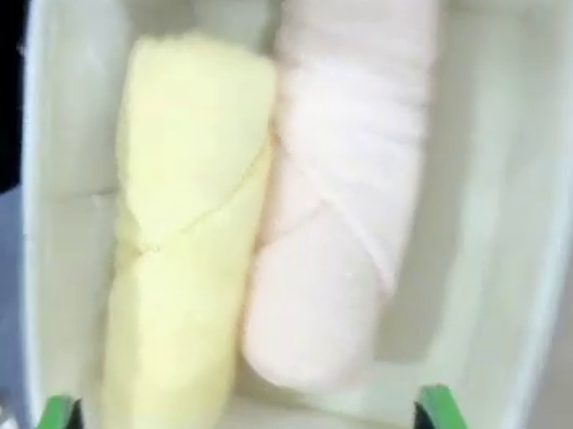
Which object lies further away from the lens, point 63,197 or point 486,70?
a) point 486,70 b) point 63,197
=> a) point 486,70
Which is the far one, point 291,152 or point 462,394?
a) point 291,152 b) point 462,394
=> b) point 462,394
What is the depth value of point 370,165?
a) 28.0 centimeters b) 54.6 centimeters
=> a) 28.0 centimeters
